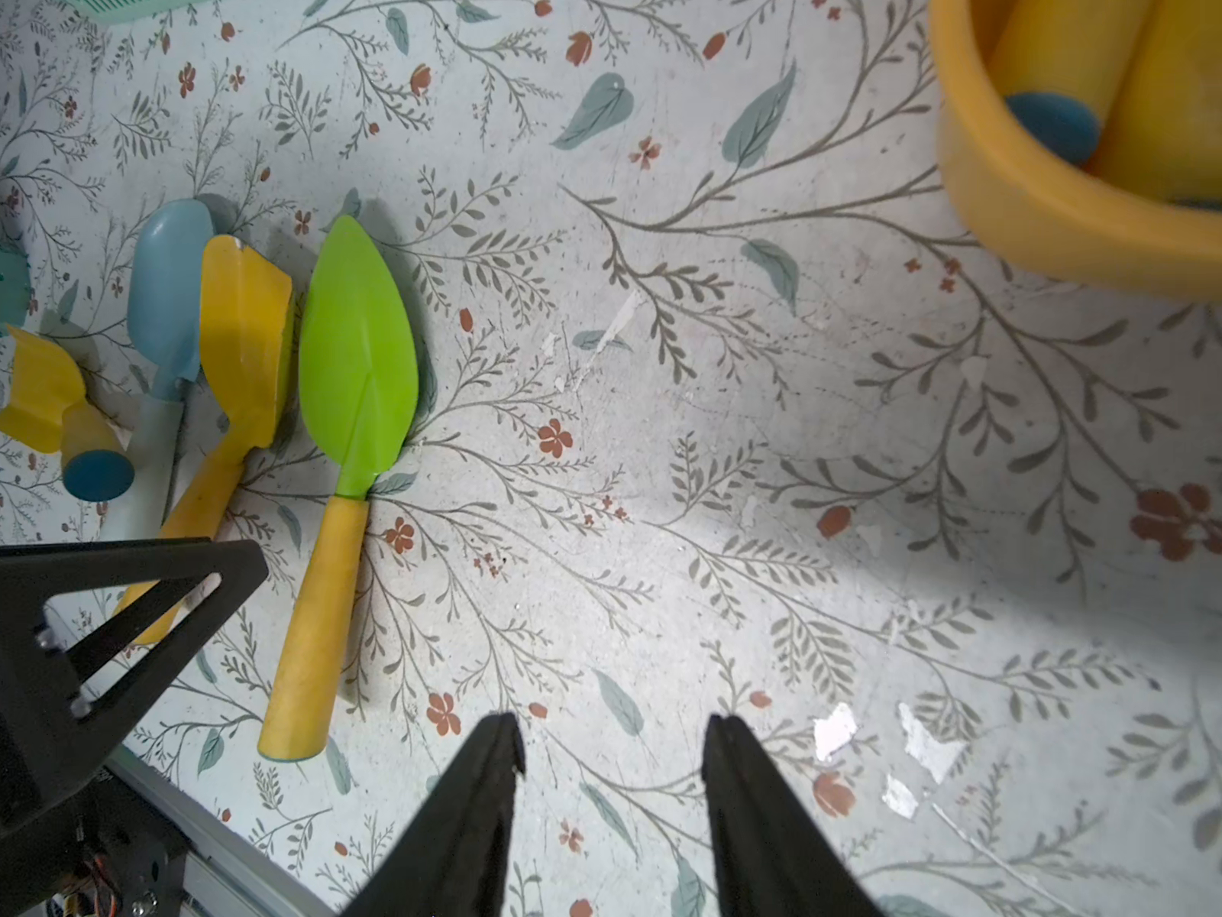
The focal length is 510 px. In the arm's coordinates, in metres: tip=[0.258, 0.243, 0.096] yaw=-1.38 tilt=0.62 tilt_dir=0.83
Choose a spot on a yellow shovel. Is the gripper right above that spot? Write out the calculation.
Yellow shovel: pixel (243, 284)
Spot straight below the gripper: (719, 615)
Gap right in the picture ≈ -0.218 m
Gap up in the picture ≈ 0.123 m
Picture right, in the arm's axes = (cos(yaw), sin(yaw)) = (cos(-1.38), sin(-1.38)) = (0.190, -0.982)
Picture up, in the arm's axes = (-sin(yaw), cos(yaw)) = (0.982, 0.190)
Move = gap right * picture right + gap up * picture up = -0.218 * (0.190, -0.982) + 0.123 * (0.982, 0.190) = (0.079, 0.237) m
Goal = tip + move = (0.258, 0.243) + (0.079, 0.237) = (0.337, 0.480) m
Distance to move = sqrt(0.079^2 + 0.237^2) = 0.250 m
Lined up (within 0.02 m)? 0.250 >= 0.02, so no
